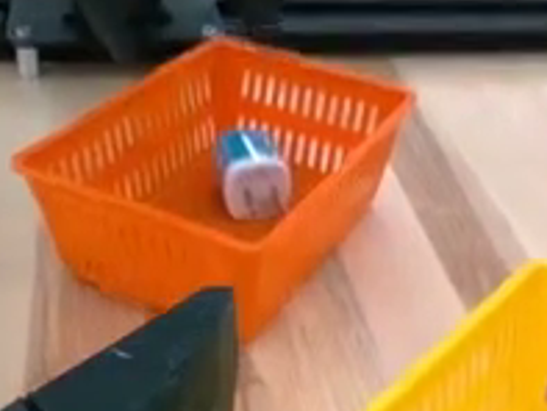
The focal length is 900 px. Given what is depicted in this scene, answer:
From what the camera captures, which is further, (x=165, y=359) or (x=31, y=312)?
(x=31, y=312)

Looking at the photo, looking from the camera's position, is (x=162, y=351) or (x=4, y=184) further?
(x=4, y=184)

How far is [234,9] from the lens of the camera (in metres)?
0.588

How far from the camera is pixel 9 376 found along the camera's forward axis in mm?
338

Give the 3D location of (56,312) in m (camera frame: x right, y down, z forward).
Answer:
(-0.084, 0.042, 0.368)

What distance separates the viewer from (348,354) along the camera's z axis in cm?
35.4

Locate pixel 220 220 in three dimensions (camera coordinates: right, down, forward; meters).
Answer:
(-0.023, 0.007, 0.424)

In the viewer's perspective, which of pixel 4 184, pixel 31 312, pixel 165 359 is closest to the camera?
pixel 165 359

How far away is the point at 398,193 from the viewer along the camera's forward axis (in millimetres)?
455

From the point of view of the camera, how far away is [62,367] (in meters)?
0.342

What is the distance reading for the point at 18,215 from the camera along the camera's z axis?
425 millimetres

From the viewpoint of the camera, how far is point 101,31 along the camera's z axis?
1.031ft

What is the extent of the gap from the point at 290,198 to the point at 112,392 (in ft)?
1.166

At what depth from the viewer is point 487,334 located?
288mm

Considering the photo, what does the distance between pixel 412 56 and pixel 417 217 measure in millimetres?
198

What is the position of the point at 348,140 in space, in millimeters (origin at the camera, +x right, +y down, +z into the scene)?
(38, -32, 438)

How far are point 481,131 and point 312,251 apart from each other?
0.187m

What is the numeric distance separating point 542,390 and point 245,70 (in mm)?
222

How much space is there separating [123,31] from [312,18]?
1.021ft

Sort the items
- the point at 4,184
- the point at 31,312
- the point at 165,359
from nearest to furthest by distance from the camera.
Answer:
the point at 165,359 → the point at 31,312 → the point at 4,184

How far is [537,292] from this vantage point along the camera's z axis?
12.07 inches

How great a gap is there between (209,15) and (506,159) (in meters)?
0.210

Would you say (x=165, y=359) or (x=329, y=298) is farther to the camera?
(x=329, y=298)
